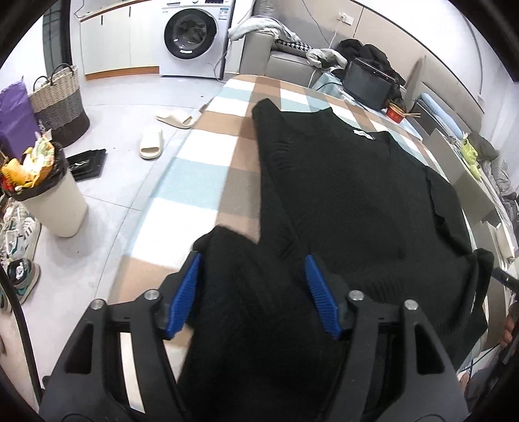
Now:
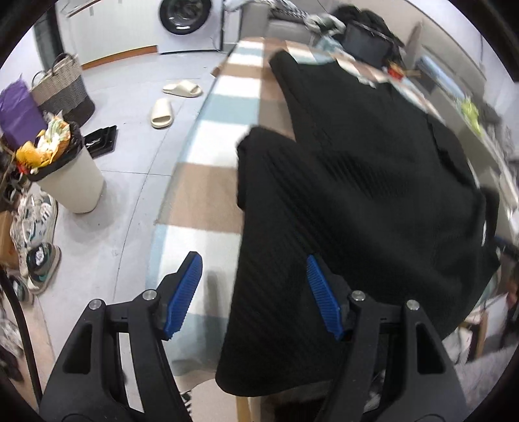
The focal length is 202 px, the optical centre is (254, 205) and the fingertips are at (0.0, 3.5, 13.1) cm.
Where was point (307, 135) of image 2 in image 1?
[277, 219]
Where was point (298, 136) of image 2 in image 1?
[263, 226]
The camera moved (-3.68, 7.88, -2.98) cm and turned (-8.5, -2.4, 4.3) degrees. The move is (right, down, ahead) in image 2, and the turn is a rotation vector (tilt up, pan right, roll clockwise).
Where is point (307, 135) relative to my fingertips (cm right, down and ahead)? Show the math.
Match in image 1: (277, 219)
Lens distortion: too large to triangulate
Estimated depth ~ 22.6 cm
Right of the camera ~ 6.4 cm
Down from the camera ~ -8.4 cm
From the fingertips = (right, down, depth) - fingertips = (6.4, -8.4, 22.6) - (0.0, 3.5, 13.1) = (6.4, -11.9, 9.5) cm
Between the fingers? no
